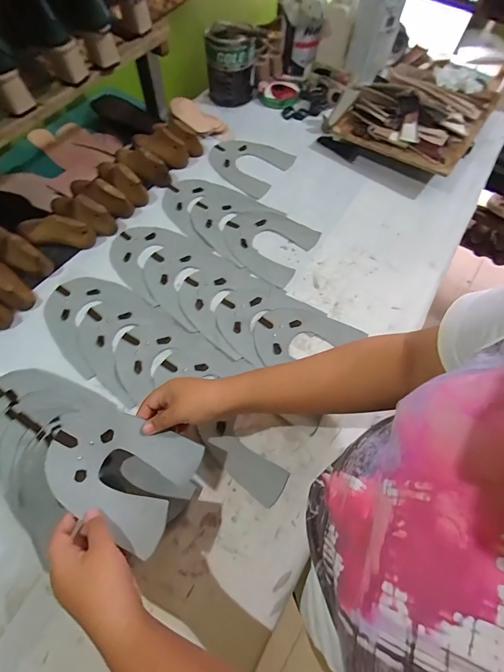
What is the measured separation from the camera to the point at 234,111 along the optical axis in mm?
778

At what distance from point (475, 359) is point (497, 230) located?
4.098 feet

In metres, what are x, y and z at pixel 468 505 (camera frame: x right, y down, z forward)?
(0.106, 0.083, 0.162)

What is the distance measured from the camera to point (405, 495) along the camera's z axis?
0.628 ft

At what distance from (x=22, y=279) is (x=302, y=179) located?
0.56 meters

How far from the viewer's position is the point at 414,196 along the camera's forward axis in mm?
693

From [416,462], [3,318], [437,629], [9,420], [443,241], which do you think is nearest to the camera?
[437,629]

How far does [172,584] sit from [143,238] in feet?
1.76

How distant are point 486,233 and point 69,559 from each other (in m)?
1.49

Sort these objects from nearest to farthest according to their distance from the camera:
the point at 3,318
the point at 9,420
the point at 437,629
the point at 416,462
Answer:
the point at 437,629 < the point at 416,462 < the point at 9,420 < the point at 3,318

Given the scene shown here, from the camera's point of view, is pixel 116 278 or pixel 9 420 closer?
pixel 9 420

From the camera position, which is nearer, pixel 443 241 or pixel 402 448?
pixel 402 448

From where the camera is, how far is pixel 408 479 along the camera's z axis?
0.20m

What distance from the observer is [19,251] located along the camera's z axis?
0.53 m

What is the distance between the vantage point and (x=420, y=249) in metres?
0.62

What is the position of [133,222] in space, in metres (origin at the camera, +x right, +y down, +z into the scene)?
(-0.229, -0.218, 0.642)

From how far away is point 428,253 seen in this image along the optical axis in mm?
615

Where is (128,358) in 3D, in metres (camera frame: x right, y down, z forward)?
(-0.192, 0.035, 0.516)

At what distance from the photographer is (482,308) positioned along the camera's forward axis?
11.01 inches

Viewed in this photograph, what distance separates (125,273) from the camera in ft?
1.91

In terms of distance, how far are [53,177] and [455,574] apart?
108.9cm

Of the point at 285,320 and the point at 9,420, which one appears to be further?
the point at 285,320

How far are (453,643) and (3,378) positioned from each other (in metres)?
0.57
